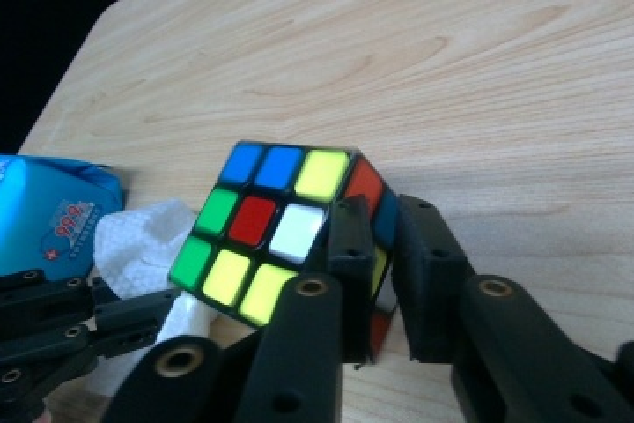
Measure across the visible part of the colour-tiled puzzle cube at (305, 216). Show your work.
True size: about 5.1 cm
Endpoints: (252, 324), (340, 148)
Size in pixels = sqrt((340 - 252)^2 + (324 - 148)^2) = 197 px
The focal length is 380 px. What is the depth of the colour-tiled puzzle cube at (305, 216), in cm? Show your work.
Distance = focal length * true size / size in pixels = 380 * 5.1 / 197 = 9.8 cm
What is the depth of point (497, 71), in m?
0.165
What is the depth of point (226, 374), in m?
0.057
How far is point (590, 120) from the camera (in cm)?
13.6
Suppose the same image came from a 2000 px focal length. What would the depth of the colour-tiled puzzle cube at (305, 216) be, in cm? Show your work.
Distance = focal length * true size / size in pixels = 2000 * 5.1 / 197 = 51.8 cm
